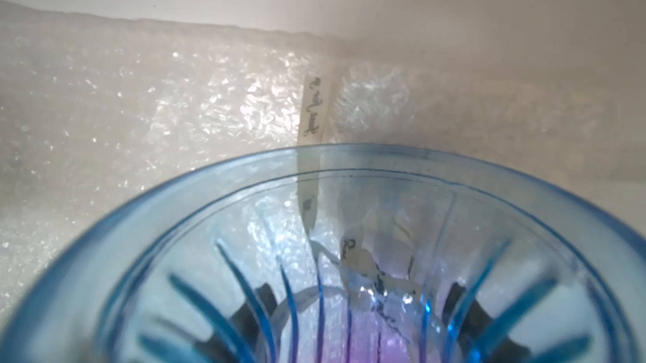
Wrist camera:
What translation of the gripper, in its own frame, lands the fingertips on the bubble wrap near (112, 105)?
left 122 mm, up 52 mm, forward 65 mm

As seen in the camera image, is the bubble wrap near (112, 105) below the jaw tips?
no

